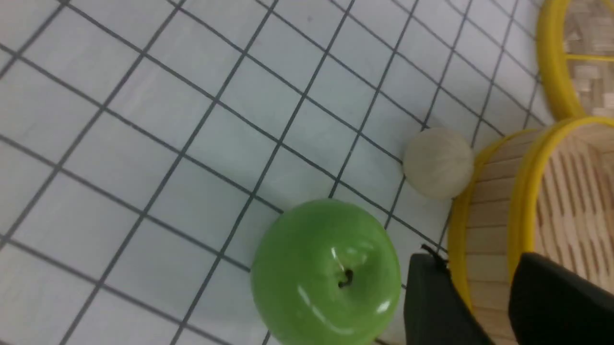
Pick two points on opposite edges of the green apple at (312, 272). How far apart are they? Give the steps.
Actual span ≈ 7.7 cm
Edges: (251, 272), (399, 272)
Apparent span = 399 − 251 = 148 px
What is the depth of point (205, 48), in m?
0.268
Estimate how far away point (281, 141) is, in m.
0.278
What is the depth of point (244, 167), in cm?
26.4
